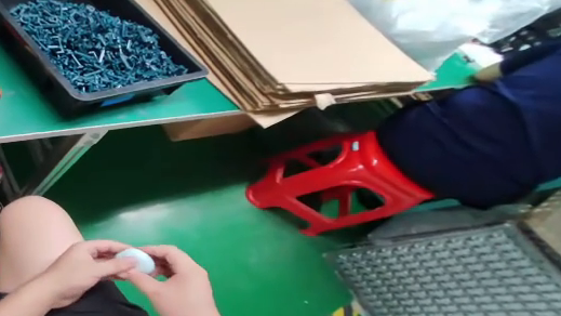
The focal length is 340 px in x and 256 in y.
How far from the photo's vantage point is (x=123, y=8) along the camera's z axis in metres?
0.53

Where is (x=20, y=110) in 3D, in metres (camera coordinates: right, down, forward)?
(-0.276, -0.080, 0.324)

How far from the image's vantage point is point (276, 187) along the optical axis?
5.499 feet

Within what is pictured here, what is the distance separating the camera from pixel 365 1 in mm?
1184

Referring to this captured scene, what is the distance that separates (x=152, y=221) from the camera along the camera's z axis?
1351mm

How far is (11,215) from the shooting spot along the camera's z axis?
0.43m

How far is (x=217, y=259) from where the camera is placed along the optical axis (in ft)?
4.71

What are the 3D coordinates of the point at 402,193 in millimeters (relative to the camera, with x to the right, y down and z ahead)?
(376, 170, 1636)

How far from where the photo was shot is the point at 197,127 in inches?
57.10

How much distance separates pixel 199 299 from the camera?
0.39 m

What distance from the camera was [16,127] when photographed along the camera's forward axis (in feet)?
1.03

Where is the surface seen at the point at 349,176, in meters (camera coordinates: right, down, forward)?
(0.223, 0.094, 1.618)
